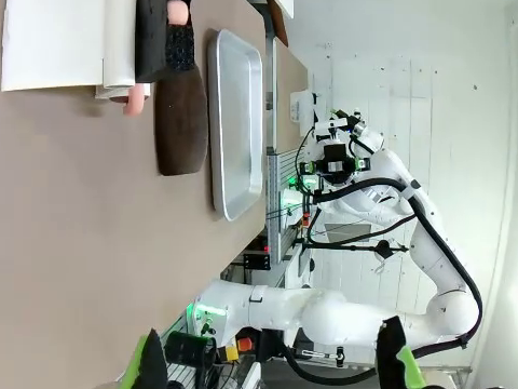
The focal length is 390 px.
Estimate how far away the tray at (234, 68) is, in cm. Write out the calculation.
Physical size ~ 36.8 cm
Edges: (235, 35), (235, 218)
Size in pixels = 218 - 35 = 183 px
Distance from the camera = focal length * physical size / size in pixels = 390 * 36.8 / 183 = 78.4 cm
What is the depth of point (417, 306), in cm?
348.8
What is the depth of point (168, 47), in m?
0.246
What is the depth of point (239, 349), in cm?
114.9
